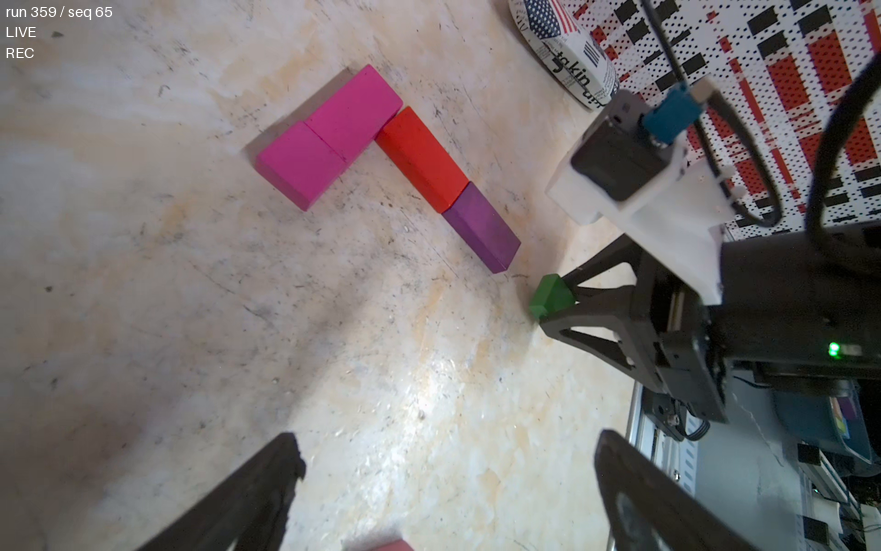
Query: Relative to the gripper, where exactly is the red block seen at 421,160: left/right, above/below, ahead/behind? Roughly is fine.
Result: Left: 0.01 m, then up: 0.06 m, then forward: 0.14 m
